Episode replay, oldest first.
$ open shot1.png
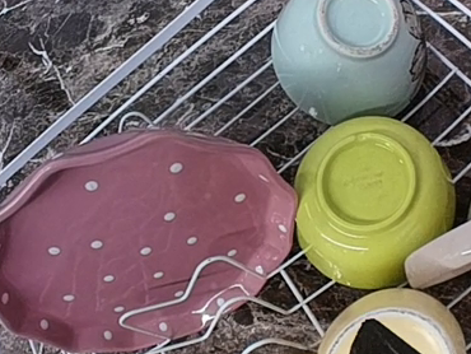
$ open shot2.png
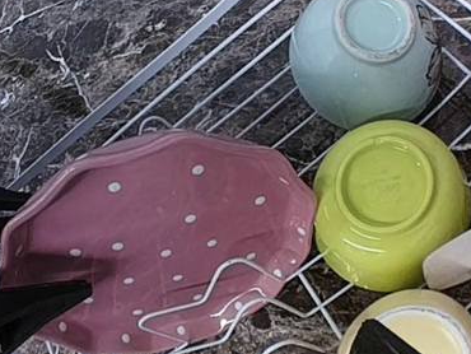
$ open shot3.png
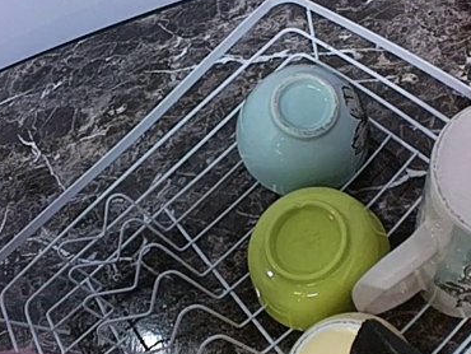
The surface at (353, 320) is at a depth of two hundred twelve millimetres.
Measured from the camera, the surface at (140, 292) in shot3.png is four hundred eleven millimetres away.
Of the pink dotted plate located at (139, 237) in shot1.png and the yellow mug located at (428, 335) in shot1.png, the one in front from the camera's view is the yellow mug.
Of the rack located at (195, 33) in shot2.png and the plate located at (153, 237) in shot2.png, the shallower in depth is the plate.
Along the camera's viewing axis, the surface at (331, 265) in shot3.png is two hundred eighty-four millimetres out.
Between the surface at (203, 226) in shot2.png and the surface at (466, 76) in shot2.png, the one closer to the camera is the surface at (203, 226) in shot2.png.
